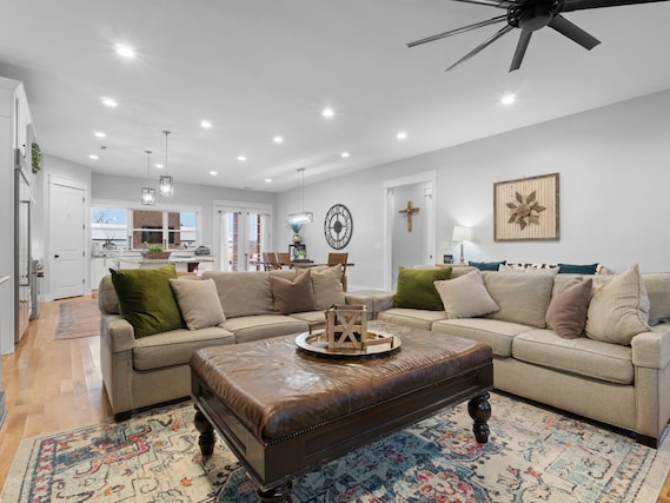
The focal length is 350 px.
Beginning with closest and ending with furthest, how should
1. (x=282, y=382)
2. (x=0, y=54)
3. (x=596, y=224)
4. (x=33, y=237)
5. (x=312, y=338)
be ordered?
(x=282, y=382), (x=312, y=338), (x=0, y=54), (x=596, y=224), (x=33, y=237)

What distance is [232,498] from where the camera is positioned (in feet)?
4.87

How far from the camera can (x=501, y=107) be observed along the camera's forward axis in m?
4.41

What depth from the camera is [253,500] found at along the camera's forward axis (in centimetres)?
147

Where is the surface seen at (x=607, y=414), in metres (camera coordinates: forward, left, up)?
(2.04, -1.55, -0.93)

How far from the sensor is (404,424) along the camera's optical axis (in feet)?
5.02

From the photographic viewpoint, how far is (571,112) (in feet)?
15.0

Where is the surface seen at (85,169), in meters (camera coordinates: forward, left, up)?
(7.49, 5.31, 1.76)

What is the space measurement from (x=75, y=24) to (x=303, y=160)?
179 inches

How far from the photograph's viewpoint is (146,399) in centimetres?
225

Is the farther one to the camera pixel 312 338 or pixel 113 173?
pixel 113 173

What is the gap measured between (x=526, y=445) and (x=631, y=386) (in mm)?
673

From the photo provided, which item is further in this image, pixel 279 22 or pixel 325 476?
pixel 279 22

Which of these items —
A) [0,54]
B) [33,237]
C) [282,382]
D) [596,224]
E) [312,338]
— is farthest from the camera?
[33,237]

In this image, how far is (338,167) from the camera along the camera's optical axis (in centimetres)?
769

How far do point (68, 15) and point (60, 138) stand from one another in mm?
3764

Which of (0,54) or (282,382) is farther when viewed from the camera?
(0,54)

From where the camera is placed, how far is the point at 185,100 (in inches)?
162

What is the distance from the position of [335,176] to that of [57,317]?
5.95 metres

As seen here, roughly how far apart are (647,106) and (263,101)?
14.5 ft

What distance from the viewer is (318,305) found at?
3.43 m

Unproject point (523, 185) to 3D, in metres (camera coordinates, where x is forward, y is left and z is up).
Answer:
(5.13, -2.71, 0.95)

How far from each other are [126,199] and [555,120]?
8.79 m
